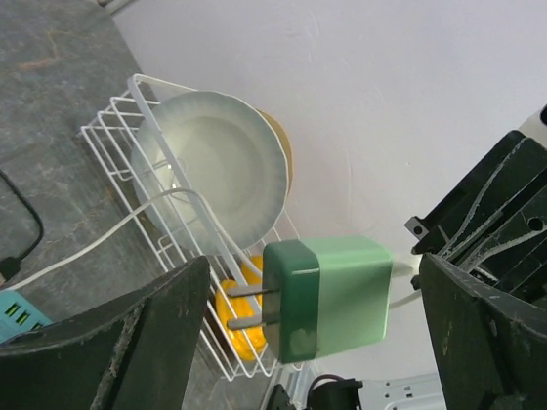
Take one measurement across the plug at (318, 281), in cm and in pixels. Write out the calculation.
Actual size ≈ 4.3 cm
Edge pixels: (316, 238), (324, 355)
Size in the image = √((324 - 316)² + (355 - 238)²) = 117 px
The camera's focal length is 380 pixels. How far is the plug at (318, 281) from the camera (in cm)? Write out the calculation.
Depth = focal length × actual size / size in the image = 380 × 4.3 / 117 = 14.0 cm
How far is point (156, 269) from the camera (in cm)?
49.4
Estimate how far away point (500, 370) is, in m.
0.083
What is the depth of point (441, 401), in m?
0.499
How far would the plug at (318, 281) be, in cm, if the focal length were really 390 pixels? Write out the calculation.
Depth = focal length × actual size / size in the image = 390 × 4.3 / 117 = 14.3 cm
